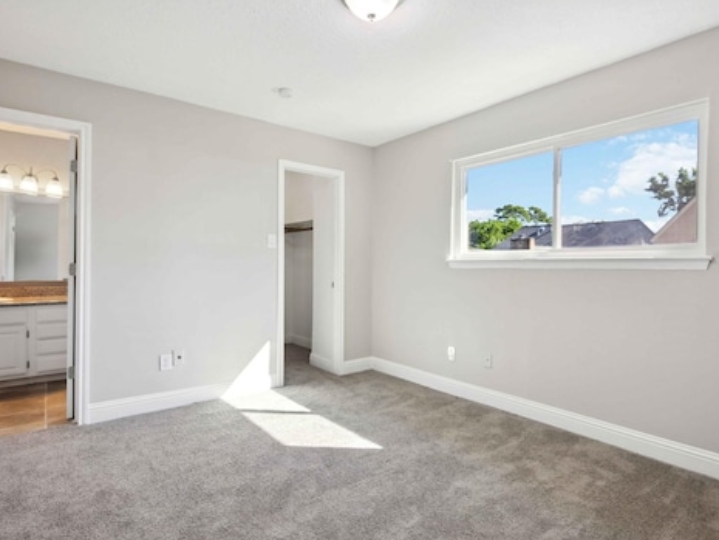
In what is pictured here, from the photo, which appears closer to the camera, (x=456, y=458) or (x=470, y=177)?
(x=456, y=458)

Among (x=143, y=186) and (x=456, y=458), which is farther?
(x=143, y=186)

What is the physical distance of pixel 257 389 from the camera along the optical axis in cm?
400

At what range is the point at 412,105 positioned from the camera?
3576mm

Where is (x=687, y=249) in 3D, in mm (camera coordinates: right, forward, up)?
(1920, 2504, 118)

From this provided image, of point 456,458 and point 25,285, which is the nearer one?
point 456,458

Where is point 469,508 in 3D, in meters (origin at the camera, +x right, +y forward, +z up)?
(0.53, 2.09, -1.14)

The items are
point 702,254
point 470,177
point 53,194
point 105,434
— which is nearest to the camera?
point 702,254

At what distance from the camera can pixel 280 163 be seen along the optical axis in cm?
413

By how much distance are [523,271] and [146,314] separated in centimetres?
293

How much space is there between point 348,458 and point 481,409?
1.35 meters

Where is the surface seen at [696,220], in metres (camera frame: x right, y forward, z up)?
(1.95, 2.48, 0.29)

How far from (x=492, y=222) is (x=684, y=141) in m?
1.45

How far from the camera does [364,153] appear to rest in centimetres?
476

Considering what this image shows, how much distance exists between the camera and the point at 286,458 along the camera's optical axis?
8.63 feet

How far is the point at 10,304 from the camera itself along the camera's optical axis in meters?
4.02

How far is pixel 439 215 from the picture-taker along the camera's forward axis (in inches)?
160

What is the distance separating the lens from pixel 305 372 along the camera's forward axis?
4.66 m

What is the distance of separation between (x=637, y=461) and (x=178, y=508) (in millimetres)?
2546

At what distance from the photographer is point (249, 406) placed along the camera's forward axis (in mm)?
3584

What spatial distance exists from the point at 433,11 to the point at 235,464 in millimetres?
2727

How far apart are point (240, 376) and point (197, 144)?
6.67ft

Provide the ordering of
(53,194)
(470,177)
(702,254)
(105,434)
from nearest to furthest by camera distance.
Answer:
(702,254)
(105,434)
(470,177)
(53,194)
